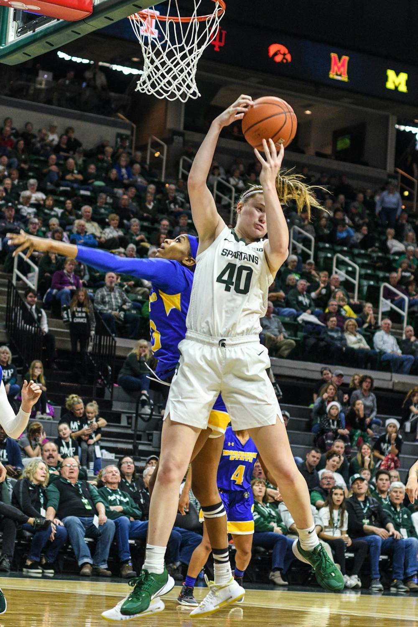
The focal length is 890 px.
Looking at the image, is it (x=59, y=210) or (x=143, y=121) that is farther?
(x=143, y=121)

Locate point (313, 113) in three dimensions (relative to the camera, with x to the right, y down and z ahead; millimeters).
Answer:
(3254, -6202, 27750)

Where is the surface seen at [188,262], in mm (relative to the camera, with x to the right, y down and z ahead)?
(-133, -337, 5879)

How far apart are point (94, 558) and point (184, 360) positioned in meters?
5.66

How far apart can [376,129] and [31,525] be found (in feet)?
67.8

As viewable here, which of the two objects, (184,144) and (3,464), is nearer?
(3,464)

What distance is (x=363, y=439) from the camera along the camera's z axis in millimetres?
14180

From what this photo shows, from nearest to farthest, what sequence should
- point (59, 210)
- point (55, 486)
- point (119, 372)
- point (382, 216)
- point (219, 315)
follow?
point (219, 315), point (55, 486), point (119, 372), point (59, 210), point (382, 216)

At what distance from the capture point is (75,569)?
10.1 metres

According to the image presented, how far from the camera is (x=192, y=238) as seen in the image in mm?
5977

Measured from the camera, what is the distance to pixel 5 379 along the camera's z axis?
39.6 ft

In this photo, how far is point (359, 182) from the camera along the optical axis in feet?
86.6

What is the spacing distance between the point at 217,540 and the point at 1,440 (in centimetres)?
515

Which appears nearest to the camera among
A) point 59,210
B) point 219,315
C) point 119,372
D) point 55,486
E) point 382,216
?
point 219,315

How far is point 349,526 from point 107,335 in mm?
4893

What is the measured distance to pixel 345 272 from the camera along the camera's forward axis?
20547 mm

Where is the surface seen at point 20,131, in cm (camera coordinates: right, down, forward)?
(-448, -433, 2127)

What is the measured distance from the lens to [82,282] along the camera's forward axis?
49.1 feet

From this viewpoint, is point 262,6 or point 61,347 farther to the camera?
point 262,6

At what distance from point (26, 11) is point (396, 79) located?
14364mm

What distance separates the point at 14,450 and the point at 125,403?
361cm

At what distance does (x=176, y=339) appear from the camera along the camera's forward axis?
18.9 ft

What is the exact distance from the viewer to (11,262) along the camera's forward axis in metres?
15.7
